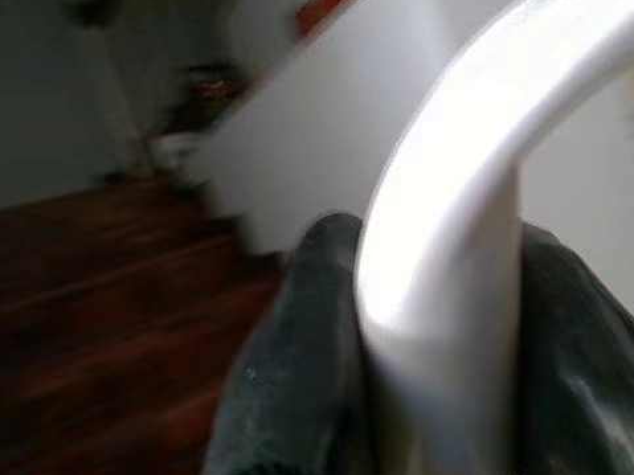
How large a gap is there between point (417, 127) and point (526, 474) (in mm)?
43

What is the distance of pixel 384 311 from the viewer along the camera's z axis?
2.39 inches

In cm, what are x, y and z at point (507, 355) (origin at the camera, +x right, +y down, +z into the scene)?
(2.2, 1.4, 6.1)

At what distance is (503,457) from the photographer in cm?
6.7

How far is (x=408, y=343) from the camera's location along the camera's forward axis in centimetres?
6.0

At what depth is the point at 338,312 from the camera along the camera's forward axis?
0.064 metres

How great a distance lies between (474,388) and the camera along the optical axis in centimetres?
6.1

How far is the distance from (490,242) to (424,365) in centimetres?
1.6

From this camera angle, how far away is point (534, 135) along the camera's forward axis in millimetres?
54

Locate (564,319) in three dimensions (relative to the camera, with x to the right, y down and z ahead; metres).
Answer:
(0.029, 0.009, 0.060)

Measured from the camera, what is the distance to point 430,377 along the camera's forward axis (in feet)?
0.200

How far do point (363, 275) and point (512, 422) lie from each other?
2.7 centimetres

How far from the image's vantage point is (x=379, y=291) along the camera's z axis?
0.201ft

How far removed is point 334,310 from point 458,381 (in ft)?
0.055

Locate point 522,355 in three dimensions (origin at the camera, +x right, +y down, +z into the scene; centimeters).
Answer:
(2.5, 1.4, 6.3)

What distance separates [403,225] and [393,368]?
17mm

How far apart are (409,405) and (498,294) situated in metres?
0.017

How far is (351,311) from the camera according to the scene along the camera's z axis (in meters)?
0.065
